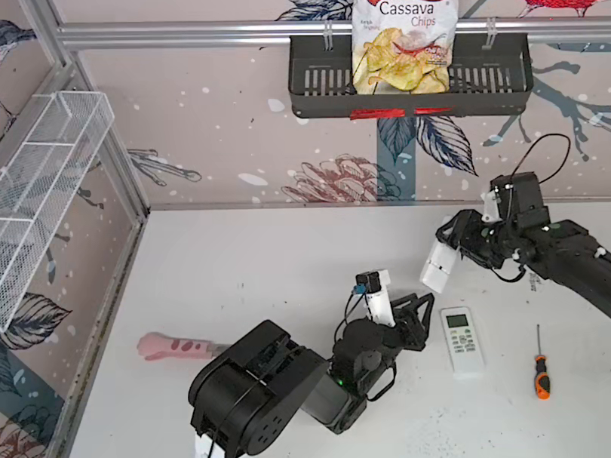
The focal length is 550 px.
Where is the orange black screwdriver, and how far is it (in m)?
(543, 383), 0.946 m
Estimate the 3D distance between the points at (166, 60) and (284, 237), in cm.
43.3
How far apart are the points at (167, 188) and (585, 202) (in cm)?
96.1
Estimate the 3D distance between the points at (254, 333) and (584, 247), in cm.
40.9
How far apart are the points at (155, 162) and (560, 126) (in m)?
0.867
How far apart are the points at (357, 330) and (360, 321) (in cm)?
1.6
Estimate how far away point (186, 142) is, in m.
1.151
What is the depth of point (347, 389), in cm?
81.6
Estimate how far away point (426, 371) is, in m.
0.970
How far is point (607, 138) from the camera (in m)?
1.154
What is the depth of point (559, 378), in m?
0.952
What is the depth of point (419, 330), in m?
0.877
